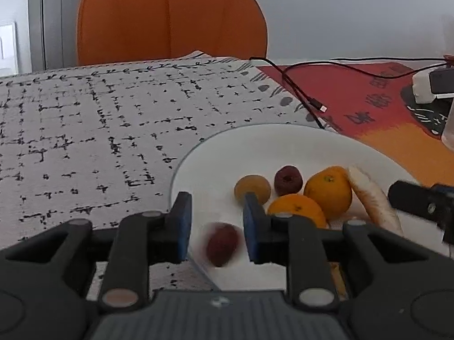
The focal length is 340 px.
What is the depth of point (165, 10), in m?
0.754
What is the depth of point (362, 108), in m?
0.477
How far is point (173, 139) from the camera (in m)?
0.327
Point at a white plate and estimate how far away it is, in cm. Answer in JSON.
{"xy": [211, 170], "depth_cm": 25.4}
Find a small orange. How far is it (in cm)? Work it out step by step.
Pixel: (301, 204)
Edge pixels: (273, 201), (324, 215)
Apparent size = √((324 − 273)² + (215 − 201)²) = 53 px
True size ≈ 3.5 cm
Depth = focal length × true size / apparent size = 340 × 3.5 / 53 = 22.5 cm
